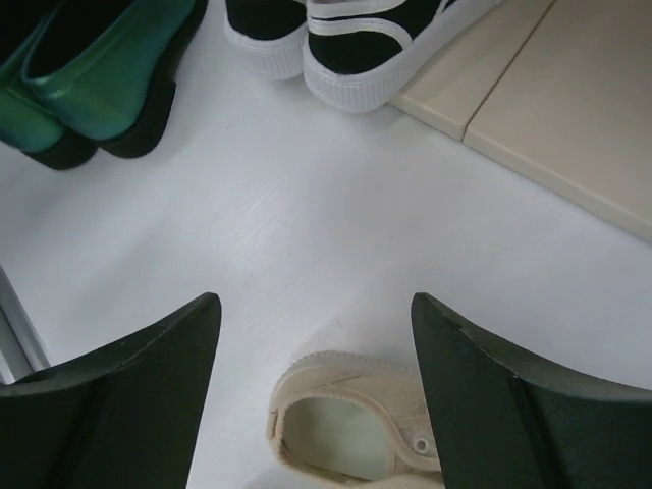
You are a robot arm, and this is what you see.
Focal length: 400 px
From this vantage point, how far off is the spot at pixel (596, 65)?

0.290 m

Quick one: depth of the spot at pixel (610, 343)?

0.276 m

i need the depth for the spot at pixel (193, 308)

0.121 m

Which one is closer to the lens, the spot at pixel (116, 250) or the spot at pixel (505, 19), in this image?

The spot at pixel (505, 19)

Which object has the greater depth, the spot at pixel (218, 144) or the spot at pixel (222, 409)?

The spot at pixel (218, 144)

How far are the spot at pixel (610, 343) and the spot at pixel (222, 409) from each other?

0.297 m

